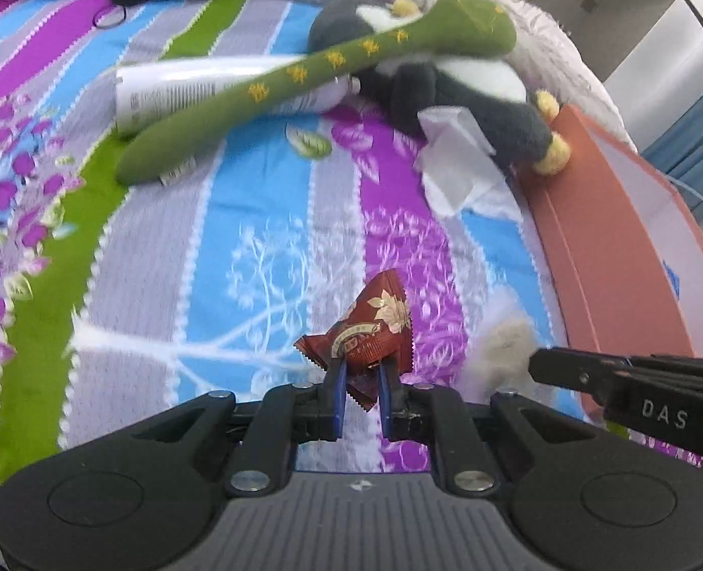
The camera sees the crinkly red wrapper at <372, 332> at a depth of 0.150 metres.
The z-distance from the camera to point <409, 201> is 0.335 metres.
The 3D distance between point <512, 221> and the crinkly red wrapper at <372, 332> comes to 0.310 metres.
Relative to the camera, point <624, 281> sits at a depth of 0.274 metres.
The z-distance from the camera to point <360, 271> is 0.275 metres.
Measured from the camera, point <512, 221> is 0.393 metres away.
As far as I can tell, point <651, 90> is 1.412 metres from the camera.
The picture puts point <162, 178> at a depth of 0.252 metres.
